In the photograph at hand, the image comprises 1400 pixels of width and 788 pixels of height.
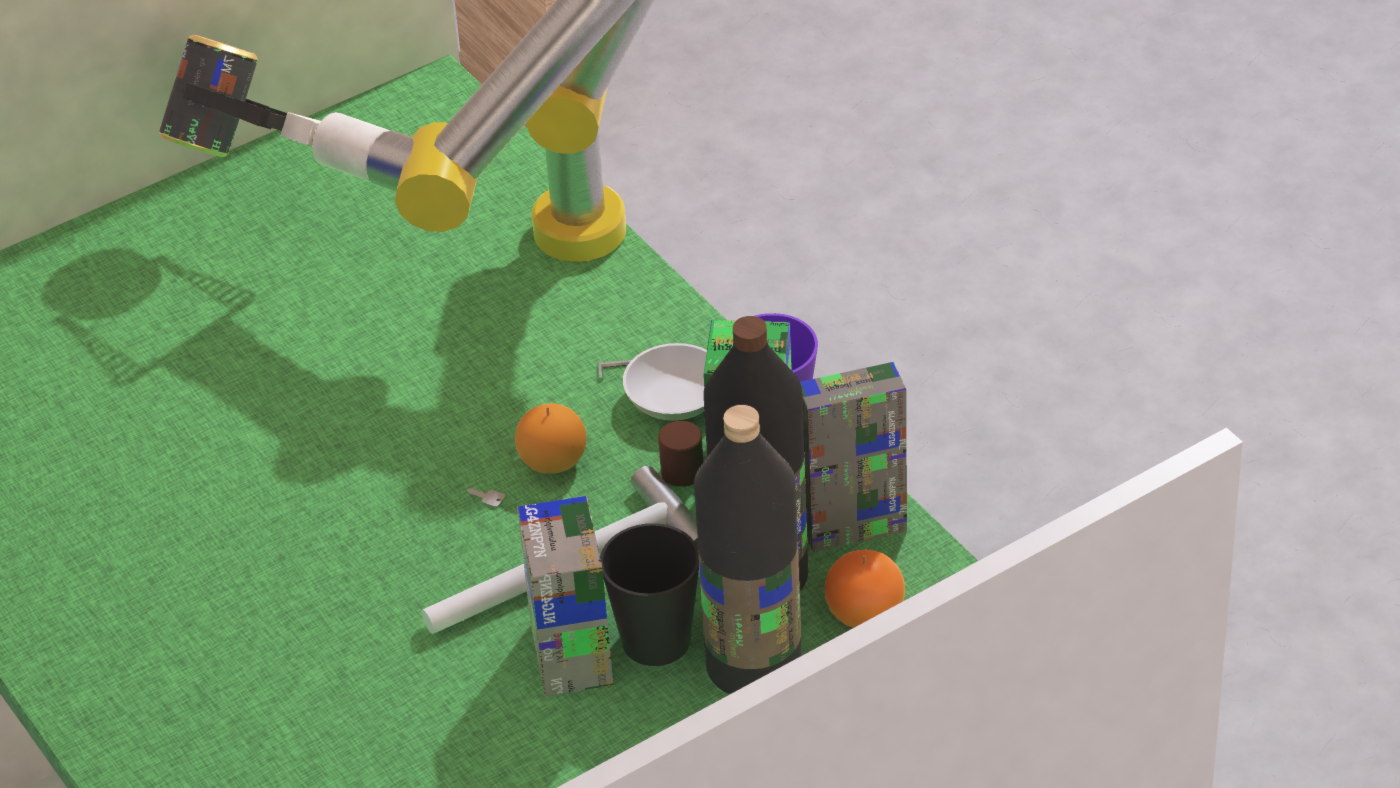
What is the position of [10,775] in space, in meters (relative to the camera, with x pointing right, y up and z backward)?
(-0.816, -0.452, -4.083)

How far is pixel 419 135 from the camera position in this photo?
337.1 cm

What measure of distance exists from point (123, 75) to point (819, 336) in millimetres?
1313

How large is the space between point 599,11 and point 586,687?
0.656m

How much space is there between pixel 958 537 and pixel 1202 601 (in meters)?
1.485

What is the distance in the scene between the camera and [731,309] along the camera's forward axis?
4.670 m

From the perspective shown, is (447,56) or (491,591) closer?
(491,591)

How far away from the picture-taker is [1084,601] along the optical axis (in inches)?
108.43

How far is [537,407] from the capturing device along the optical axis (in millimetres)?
3322

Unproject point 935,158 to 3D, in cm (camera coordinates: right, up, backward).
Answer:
(33.3, 33.3, -488.3)

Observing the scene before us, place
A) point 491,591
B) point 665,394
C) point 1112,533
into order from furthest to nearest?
point 665,394 → point 491,591 → point 1112,533

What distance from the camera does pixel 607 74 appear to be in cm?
342.0

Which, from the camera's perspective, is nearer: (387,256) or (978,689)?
(978,689)

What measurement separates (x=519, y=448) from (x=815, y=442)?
32.4cm

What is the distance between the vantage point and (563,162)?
11.469 ft

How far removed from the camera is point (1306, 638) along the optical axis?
4.189 meters

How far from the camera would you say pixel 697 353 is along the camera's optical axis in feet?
11.218

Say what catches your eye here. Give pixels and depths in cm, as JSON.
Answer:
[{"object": "bowl", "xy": [667, 381], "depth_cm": 342.1}, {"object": "bottle", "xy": [747, 555], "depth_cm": 298.9}]
